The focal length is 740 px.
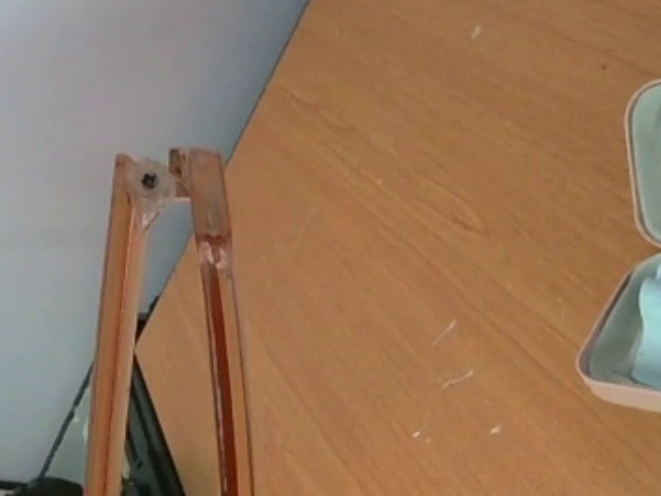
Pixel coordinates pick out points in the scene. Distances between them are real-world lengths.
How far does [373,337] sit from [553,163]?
148 mm

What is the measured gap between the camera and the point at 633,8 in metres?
0.390

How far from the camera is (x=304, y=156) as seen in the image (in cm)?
59.2

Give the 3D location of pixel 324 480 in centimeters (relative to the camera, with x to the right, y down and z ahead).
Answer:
(-0.4, 14.9, 46.4)

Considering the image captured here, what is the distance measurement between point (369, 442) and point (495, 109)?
0.682ft

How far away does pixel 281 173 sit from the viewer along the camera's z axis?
2.007ft

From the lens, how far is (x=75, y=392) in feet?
2.806

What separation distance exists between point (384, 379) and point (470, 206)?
4.46 inches

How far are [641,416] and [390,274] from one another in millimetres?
185

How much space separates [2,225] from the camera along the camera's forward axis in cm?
71.5

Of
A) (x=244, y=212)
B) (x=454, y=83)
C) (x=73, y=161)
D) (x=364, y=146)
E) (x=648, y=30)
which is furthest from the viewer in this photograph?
(x=73, y=161)

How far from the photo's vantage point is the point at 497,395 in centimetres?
38.3

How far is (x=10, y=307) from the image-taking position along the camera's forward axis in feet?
2.502

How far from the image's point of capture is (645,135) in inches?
12.86

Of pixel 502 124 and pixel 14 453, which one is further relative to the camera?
pixel 14 453

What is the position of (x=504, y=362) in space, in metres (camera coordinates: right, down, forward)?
(0.088, 0.059, 0.385)

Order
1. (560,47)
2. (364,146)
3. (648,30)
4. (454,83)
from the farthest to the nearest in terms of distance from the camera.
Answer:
(364,146) > (454,83) > (560,47) > (648,30)

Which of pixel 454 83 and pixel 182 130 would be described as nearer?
pixel 454 83

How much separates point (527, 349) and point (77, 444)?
23.86 inches

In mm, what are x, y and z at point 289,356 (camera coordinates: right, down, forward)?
(-31, 80, 534)

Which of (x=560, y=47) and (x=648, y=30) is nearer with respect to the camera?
(x=648, y=30)

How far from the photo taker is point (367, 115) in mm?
538

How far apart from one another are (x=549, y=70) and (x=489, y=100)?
0.129 feet
